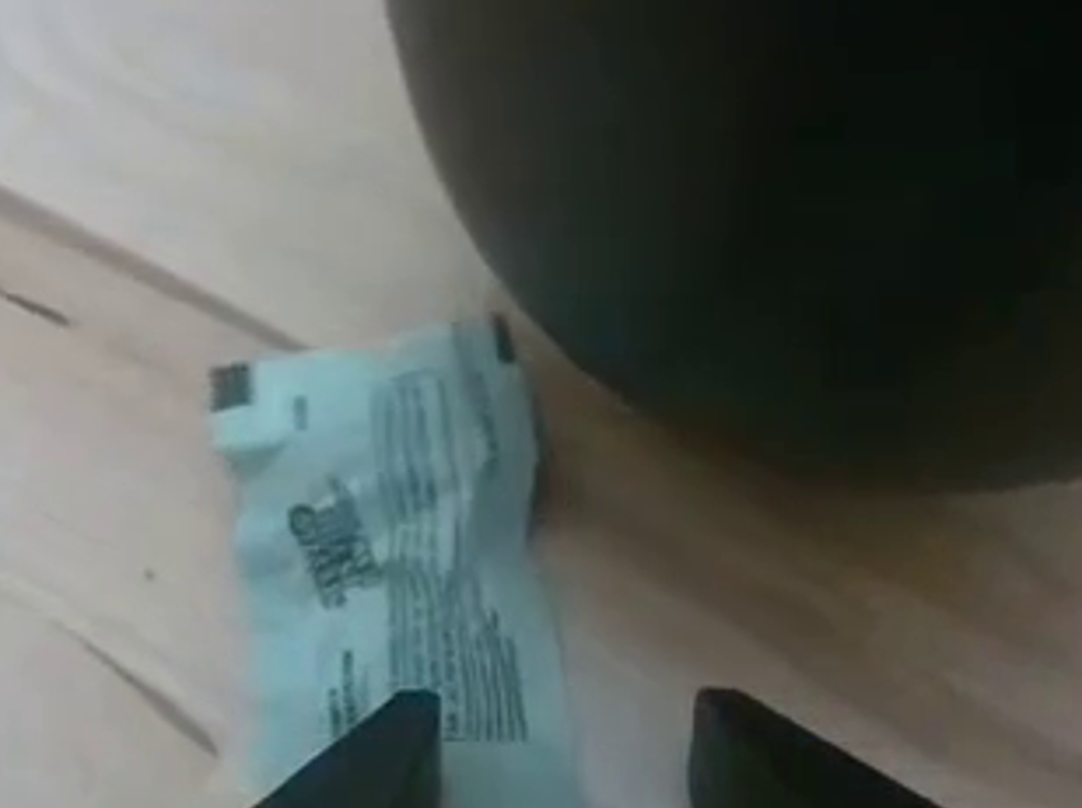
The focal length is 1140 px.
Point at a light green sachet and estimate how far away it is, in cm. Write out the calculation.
Pixel: (379, 449)
Opposite edges: (255, 626), (539, 588)
Size in pixels = √((539 - 255)² + (626 - 588)²) = 287 px
True size ≈ 3.2 cm
Depth = focal length × true size / size in pixels = 1140 × 3.2 / 287 = 12.7 cm
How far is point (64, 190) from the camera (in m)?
0.159
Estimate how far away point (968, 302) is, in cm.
7.3
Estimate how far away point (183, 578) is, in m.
0.133
